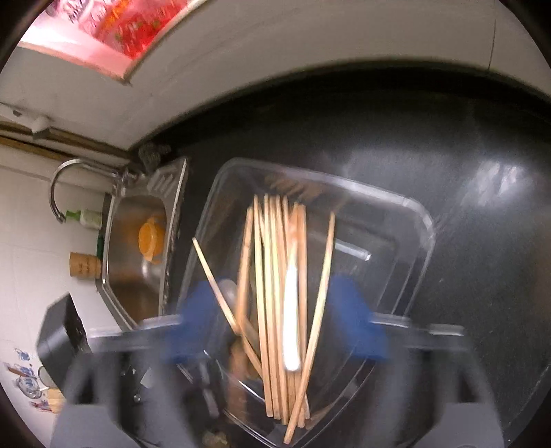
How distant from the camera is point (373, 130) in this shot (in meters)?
0.180

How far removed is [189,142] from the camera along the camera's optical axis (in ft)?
1.112

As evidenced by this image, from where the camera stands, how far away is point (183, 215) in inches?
12.18

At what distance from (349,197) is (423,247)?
0.066 m

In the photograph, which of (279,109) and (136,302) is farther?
(136,302)

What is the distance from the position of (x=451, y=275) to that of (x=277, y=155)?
0.717 ft

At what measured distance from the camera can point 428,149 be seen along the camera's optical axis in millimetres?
149

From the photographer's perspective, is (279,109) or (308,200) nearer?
(308,200)

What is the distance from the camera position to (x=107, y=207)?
2.032ft

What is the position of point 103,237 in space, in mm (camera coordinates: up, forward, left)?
(-47, 604, 658)

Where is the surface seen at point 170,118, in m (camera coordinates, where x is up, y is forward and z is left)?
(0.199, 0.321, 0.196)

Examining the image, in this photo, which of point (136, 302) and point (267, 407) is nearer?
point (267, 407)

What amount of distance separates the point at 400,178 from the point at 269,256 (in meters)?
0.142

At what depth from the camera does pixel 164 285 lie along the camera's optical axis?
30.0cm

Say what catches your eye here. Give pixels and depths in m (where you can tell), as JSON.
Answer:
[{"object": "clear plastic tray", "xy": [413, 214]}, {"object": "orange lid", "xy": [152, 238], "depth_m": 0.562}, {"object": "steel sink", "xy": [134, 255], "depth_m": 0.605}, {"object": "tap", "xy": [53, 186]}]

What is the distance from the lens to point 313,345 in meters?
0.159

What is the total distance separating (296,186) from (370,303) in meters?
0.122

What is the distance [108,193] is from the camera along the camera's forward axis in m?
0.636
